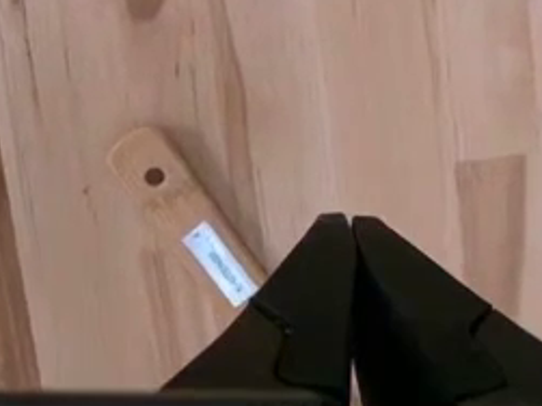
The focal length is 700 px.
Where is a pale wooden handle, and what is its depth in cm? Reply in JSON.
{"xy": [154, 173], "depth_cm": 27.8}
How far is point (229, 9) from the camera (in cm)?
28.1
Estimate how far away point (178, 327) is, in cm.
29.2
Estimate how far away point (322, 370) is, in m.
0.06
